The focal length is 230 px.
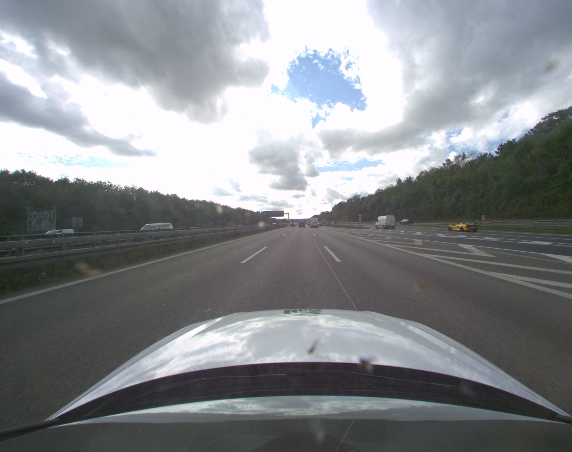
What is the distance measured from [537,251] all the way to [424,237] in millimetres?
10358

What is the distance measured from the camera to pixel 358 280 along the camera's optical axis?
5869 millimetres

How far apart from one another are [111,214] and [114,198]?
23.9 ft

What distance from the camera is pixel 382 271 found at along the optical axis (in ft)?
22.9

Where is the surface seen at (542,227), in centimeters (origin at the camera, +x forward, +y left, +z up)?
(2518, -2964, -22)

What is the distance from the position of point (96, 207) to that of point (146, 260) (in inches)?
3023

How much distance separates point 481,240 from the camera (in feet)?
52.1

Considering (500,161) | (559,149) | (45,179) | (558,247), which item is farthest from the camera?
(45,179)

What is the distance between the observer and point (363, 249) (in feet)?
40.1

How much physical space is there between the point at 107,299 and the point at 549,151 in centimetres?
7014

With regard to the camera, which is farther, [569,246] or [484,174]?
[484,174]

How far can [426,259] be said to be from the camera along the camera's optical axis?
8861 millimetres

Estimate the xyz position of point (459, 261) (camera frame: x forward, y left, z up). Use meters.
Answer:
(8.21, -6.35, -1.29)

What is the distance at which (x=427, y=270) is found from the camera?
22.7 feet

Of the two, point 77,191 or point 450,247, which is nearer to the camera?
point 450,247

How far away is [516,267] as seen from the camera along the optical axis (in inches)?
276

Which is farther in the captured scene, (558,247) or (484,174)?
(484,174)

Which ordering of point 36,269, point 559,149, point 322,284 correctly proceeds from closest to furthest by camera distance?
point 322,284
point 36,269
point 559,149

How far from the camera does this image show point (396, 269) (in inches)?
286

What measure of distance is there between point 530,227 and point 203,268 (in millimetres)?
37273

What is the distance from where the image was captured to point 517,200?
4097 cm

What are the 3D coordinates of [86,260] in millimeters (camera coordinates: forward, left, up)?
(9644, 7747, -1308)

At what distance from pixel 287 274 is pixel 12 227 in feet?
250
